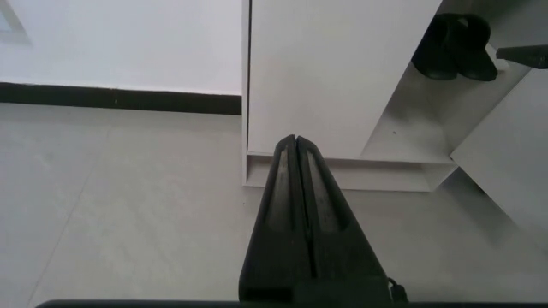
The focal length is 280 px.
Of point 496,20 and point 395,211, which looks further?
point 395,211

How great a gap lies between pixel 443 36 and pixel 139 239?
613mm

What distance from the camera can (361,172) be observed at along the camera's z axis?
0.637 meters

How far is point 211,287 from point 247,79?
1.144 ft

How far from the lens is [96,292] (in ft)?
1.491

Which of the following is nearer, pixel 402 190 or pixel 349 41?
pixel 349 41

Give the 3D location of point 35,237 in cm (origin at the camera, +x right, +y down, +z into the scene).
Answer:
(-42.7, 14.8, 49.9)

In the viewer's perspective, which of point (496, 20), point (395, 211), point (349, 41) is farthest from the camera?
point (395, 211)

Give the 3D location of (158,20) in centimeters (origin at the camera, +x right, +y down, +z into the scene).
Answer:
(-22.2, -26.2, 54.3)

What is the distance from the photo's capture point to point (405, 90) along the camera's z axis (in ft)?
2.091

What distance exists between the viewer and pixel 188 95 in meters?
0.666

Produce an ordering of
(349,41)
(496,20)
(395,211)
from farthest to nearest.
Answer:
1. (395,211)
2. (496,20)
3. (349,41)

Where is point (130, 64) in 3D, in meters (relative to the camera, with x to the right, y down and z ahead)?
(-0.311, -0.199, 0.609)

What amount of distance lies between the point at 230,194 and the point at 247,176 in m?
0.052

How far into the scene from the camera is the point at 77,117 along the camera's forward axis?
0.664 metres

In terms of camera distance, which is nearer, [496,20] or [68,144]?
[496,20]

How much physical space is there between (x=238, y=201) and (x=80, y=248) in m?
0.293

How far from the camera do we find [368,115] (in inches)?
17.19

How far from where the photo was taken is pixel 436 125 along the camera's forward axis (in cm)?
58.1

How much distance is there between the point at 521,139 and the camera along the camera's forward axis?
409 mm

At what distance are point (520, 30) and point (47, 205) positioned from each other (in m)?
0.864

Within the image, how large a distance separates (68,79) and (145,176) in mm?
294

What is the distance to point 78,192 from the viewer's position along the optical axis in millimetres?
557
